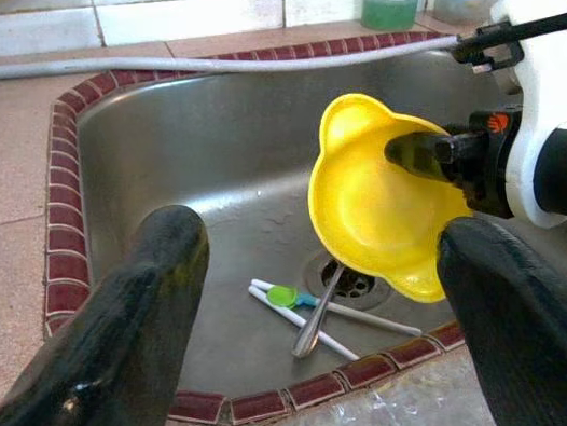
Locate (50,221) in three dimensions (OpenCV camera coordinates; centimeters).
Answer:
(-12.0, 0.5, 22.6)

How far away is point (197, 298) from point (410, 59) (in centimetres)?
44.2

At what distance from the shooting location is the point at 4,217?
0.229m

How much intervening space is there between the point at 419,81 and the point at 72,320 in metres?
0.483

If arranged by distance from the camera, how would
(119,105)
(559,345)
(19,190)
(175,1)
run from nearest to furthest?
1. (559,345)
2. (19,190)
3. (119,105)
4. (175,1)

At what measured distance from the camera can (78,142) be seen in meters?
0.315

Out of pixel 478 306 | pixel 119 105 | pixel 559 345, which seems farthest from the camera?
pixel 119 105

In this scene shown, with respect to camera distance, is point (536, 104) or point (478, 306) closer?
point (478, 306)

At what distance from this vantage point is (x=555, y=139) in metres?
0.207

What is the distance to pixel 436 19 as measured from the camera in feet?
1.739

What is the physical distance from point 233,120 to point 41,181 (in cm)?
21.6

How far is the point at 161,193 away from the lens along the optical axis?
43.1cm

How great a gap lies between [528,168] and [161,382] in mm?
206

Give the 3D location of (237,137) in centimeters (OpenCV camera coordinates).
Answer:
(-4.7, -7.7, 45.0)

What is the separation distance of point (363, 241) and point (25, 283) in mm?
213

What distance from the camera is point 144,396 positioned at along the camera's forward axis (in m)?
0.069

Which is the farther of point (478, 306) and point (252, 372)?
point (252, 372)

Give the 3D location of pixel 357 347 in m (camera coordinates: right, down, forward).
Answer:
(0.060, 0.109, 0.348)

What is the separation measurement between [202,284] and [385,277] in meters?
0.209

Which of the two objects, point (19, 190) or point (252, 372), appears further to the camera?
point (252, 372)

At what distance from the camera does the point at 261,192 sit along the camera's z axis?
489 millimetres

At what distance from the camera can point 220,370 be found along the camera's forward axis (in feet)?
1.079

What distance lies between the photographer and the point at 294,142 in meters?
0.483
